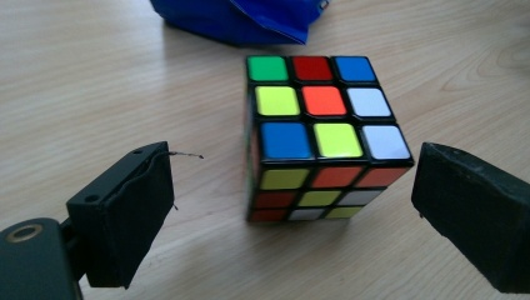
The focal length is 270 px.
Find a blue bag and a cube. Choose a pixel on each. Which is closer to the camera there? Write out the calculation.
Blue bag: at (240, 21), depth ≈ 18.6 cm
Cube: at (328, 153), depth ≈ 9.2 cm
Depths: 9.2 < 18.6
Answer: cube
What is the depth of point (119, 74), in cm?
17.8
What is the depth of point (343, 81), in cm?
10.3
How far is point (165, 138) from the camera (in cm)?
15.6
